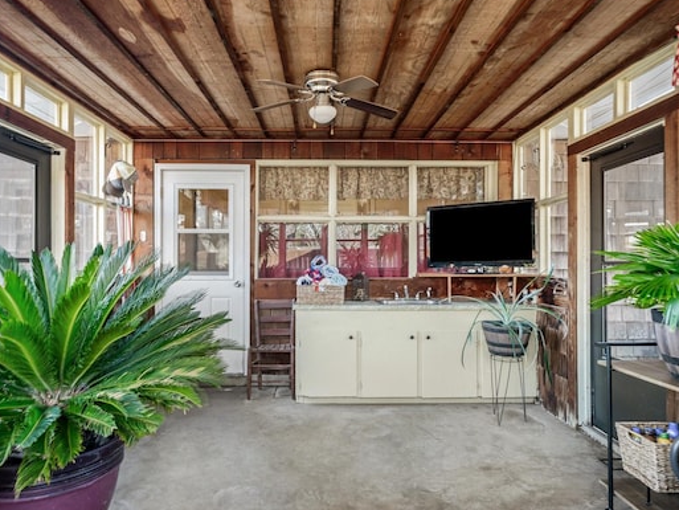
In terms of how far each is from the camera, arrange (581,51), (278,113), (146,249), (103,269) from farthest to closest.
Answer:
(146,249)
(278,113)
(581,51)
(103,269)

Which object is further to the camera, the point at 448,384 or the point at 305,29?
the point at 448,384

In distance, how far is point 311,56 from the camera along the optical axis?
2.66 m

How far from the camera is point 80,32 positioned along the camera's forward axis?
2366mm

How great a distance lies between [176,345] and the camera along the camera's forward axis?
2.15m

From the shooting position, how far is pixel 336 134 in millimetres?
4319

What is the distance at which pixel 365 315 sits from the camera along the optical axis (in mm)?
3769

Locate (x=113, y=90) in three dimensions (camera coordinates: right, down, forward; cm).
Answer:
(-162, -118, 319)

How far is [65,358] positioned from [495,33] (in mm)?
2623

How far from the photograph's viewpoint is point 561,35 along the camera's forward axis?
2450mm

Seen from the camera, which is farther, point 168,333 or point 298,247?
point 298,247

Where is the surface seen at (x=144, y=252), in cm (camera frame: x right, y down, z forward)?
(-195, -3, 444)

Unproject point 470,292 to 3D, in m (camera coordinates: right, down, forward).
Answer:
(1.26, 0.36, 4.35)

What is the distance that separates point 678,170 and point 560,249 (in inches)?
56.1

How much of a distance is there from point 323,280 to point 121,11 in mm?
2401

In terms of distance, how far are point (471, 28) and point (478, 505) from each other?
96.2 inches

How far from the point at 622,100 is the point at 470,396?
2446 millimetres

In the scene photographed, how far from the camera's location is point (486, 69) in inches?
115

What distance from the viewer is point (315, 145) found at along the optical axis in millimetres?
4497

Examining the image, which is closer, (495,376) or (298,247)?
(495,376)

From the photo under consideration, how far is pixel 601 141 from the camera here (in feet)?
9.96

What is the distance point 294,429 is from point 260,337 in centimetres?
115

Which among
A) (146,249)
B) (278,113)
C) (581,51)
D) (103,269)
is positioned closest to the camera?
(103,269)
